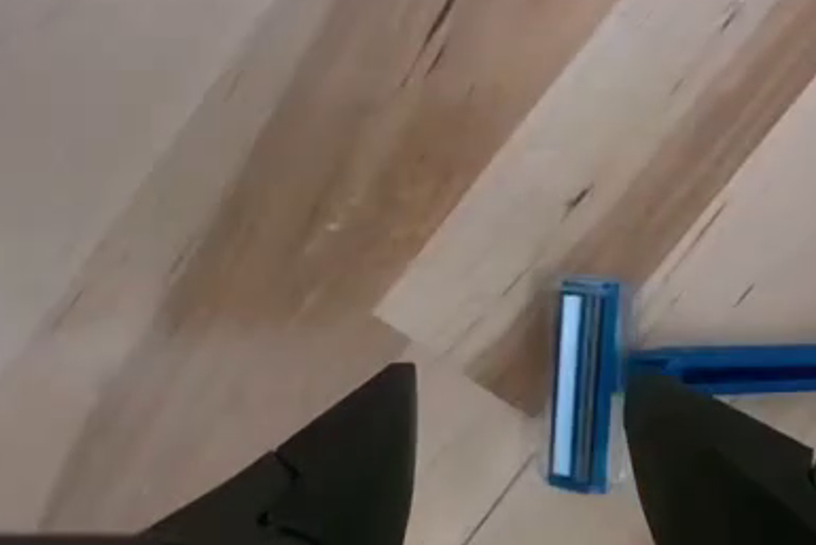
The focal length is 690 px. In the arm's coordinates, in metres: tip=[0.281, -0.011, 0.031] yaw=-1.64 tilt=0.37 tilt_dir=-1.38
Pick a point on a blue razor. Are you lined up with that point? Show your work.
Blue razor: pixel (723, 370)
Where the gripper would land: (462, 350)
Gap right in the picture ≈ 0.057 m
Gap up in the picture ≈ -0.009 m
Picture right, in the arm's axes = (cos(yaw), sin(yaw)) = (cos(-1.64), sin(-1.64)) = (-0.069, -0.998)
Picture up, in the arm's axes = (-sin(yaw), cos(yaw)) = (0.998, -0.069)
Move = gap right × picture right + gap up × picture up = 0.057 × (-0.069, -0.998) + (-0.009) × (0.998, -0.069) = (-0.013, -0.056) m
Target = tip + move = (0.281, -0.011) + (-0.013, -0.056) = (0.268, -0.067) m
Distance to move = √((-0.013)² + (-0.056)²) = 0.057 m
Lined up (within 0.02 m)? 0.057 ≥ 0.02, so no
